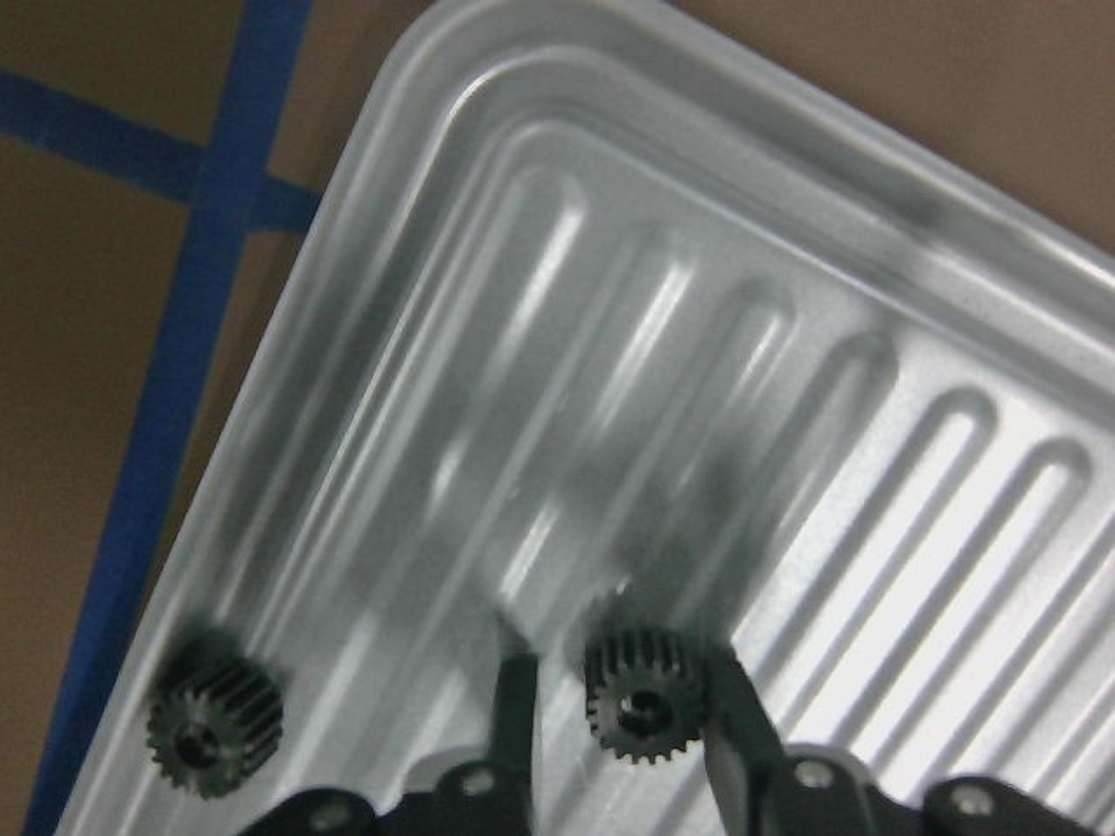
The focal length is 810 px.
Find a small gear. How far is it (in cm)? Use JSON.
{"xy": [645, 683], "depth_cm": 14.0}
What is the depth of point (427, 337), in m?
0.14
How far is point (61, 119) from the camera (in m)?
0.13
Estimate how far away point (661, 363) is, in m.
0.14
